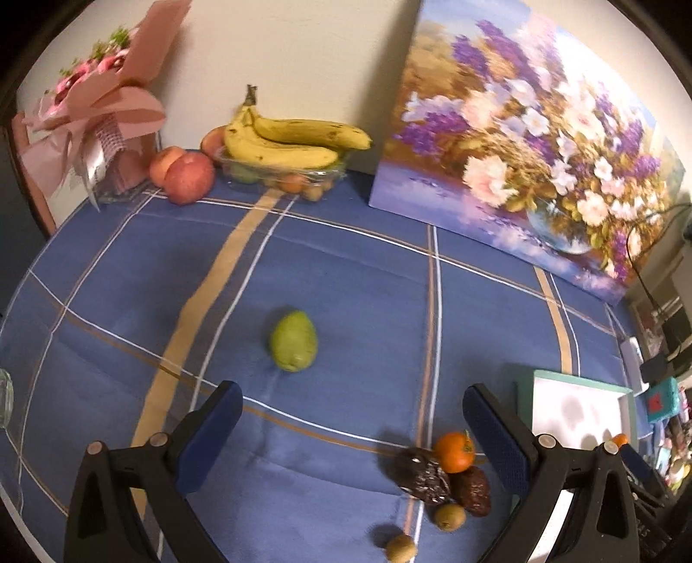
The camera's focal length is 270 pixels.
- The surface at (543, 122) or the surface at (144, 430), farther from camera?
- the surface at (543, 122)
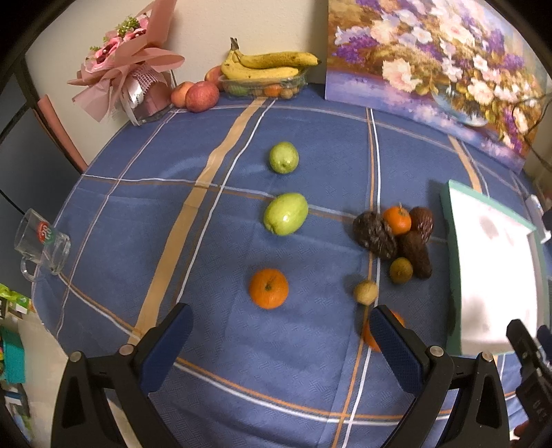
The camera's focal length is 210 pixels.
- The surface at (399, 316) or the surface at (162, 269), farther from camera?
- the surface at (162, 269)
